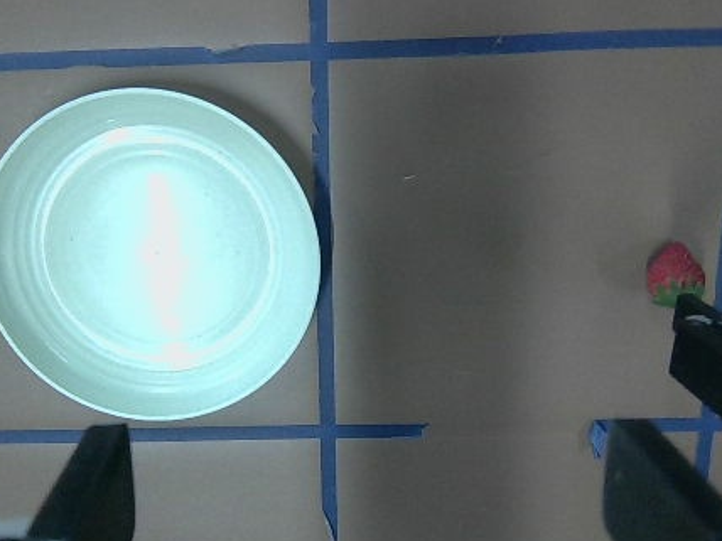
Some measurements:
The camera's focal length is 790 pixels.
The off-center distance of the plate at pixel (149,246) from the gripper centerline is 11.5 cm left.
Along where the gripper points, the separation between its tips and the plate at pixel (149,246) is 31.2 cm.
